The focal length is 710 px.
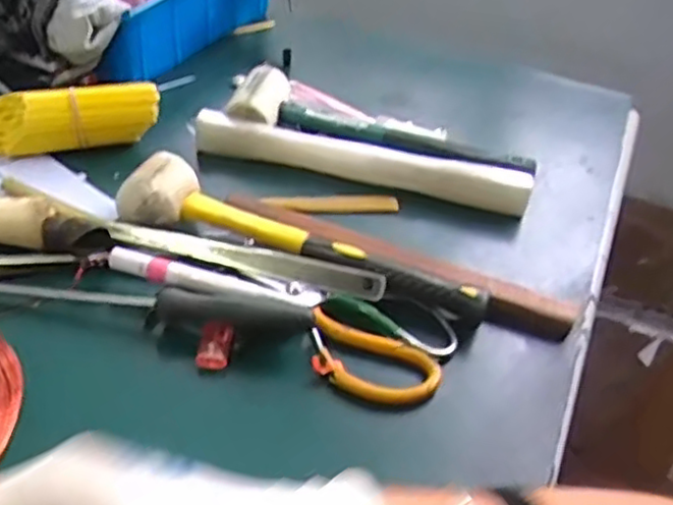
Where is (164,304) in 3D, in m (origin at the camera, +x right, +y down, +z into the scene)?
(-0.115, 0.035, 0.474)

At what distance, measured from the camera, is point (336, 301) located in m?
0.500

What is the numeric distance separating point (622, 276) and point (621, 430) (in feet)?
1.295

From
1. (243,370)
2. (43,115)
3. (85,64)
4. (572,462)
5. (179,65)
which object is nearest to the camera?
(243,370)

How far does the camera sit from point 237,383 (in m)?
0.471

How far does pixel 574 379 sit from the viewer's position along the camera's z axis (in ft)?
1.625

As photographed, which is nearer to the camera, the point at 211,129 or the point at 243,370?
the point at 243,370

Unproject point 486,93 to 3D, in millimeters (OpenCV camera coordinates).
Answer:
(270, -287, 1283)

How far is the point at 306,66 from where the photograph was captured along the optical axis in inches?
51.62

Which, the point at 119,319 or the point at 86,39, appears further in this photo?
the point at 86,39

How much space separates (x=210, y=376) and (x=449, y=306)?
0.570 ft

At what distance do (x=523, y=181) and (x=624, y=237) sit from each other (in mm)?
831

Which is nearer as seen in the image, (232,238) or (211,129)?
(232,238)

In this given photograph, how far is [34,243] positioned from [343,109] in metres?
0.340

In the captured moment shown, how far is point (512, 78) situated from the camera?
119.8 centimetres

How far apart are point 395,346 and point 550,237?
0.221 m

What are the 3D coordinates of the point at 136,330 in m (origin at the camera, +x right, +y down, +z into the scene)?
(-0.136, 0.053, 0.485)

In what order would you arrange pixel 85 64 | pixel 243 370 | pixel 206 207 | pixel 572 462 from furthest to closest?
pixel 572 462 > pixel 85 64 > pixel 206 207 > pixel 243 370

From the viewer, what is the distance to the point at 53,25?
2.218 ft

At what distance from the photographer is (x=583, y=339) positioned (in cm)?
52.8

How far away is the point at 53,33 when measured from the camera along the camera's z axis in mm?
679

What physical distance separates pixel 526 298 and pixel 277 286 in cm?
18.3

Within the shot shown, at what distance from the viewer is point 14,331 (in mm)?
476
